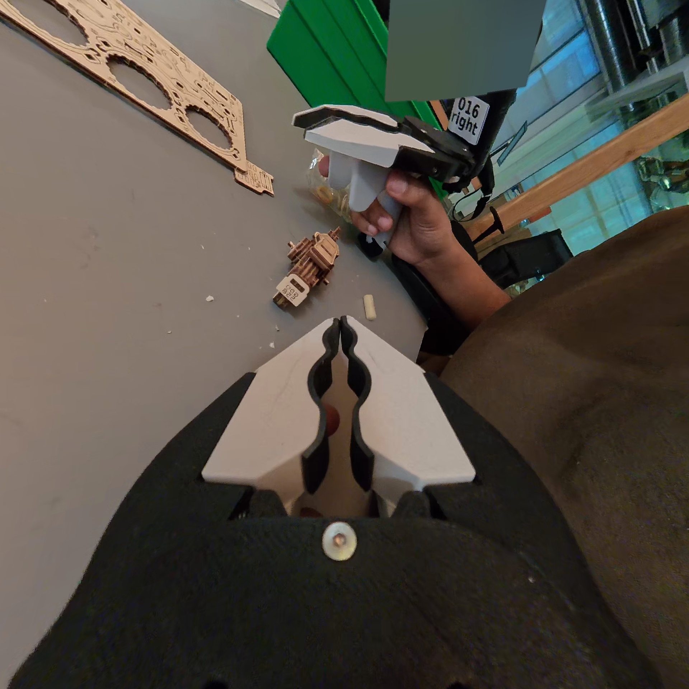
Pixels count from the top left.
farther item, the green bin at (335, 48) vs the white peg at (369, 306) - the green bin
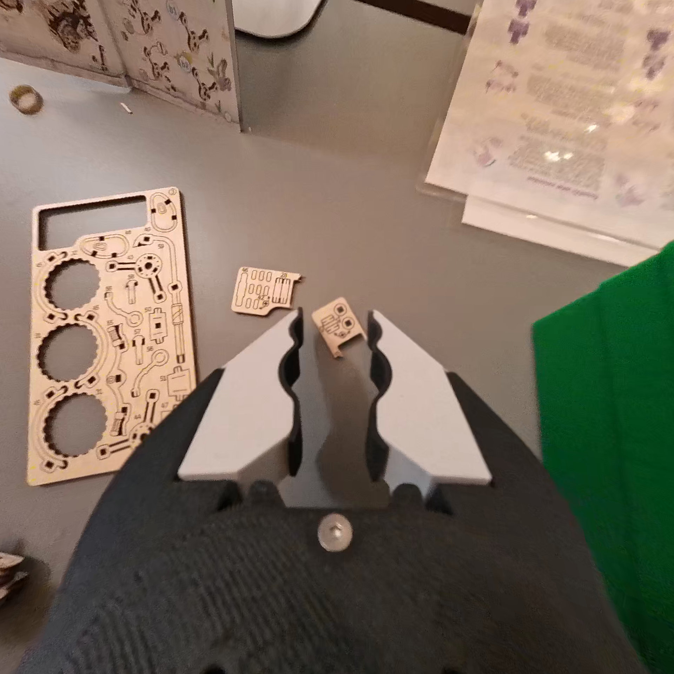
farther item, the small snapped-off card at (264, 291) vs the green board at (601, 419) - the small snapped-off card
